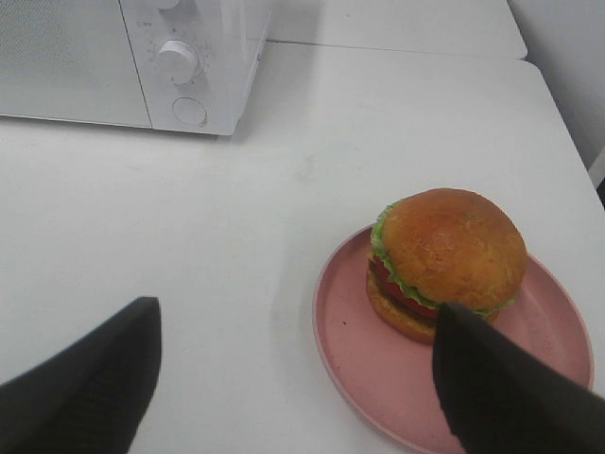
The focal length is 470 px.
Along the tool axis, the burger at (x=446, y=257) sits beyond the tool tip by 18 cm.
